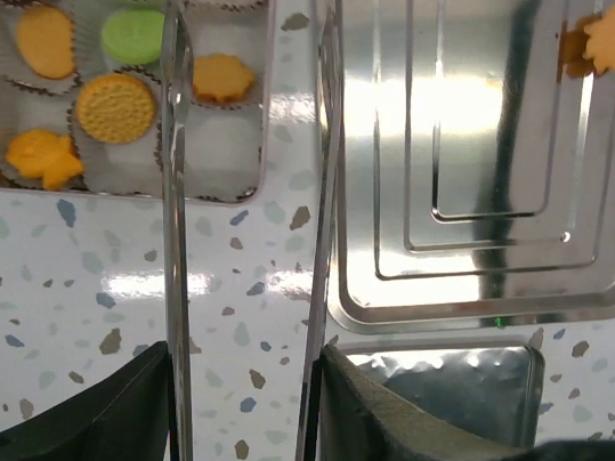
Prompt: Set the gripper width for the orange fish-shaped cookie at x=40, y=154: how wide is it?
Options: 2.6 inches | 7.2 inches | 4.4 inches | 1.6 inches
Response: 1.6 inches

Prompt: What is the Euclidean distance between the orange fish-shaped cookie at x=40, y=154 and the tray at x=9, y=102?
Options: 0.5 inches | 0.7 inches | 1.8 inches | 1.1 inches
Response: 1.8 inches

